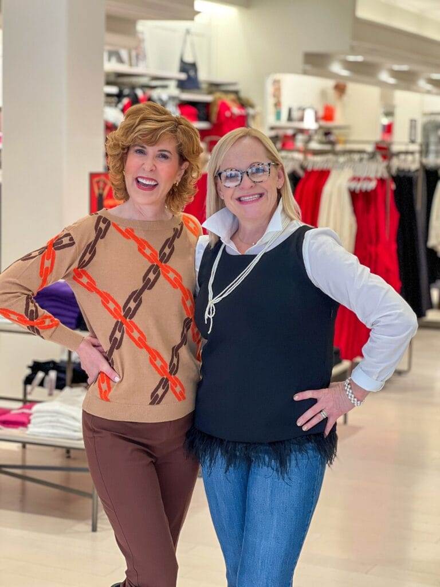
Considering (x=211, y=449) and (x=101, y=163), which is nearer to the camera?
(x=211, y=449)

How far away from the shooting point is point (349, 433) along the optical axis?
587 centimetres

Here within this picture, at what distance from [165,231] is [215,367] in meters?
0.43

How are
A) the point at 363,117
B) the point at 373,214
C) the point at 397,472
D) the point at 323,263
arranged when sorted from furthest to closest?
the point at 363,117 → the point at 373,214 → the point at 397,472 → the point at 323,263

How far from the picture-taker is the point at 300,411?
2.25 m

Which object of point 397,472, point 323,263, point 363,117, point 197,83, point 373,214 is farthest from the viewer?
point 363,117

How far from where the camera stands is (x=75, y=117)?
5387mm

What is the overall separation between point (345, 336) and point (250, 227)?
4160mm

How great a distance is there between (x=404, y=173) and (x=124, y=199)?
487 centimetres

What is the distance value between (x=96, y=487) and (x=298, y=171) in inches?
185

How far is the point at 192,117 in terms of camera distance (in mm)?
9383

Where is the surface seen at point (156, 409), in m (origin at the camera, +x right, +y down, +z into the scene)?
(-0.16, 0.29, 2.37)

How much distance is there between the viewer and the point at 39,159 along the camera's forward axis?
543cm

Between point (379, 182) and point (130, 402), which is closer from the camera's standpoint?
point (130, 402)

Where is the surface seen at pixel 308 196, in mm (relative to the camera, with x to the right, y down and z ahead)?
(633, -691, 6652)

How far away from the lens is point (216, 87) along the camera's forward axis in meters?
9.84

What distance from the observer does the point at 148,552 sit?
7.54 ft

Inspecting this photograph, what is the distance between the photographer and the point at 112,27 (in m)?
6.90

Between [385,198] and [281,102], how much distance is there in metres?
4.25

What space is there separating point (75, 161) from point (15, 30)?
2.76 feet

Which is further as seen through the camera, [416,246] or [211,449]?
[416,246]

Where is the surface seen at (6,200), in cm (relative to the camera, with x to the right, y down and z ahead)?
(-128, -55, 557)

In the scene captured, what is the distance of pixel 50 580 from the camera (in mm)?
3561
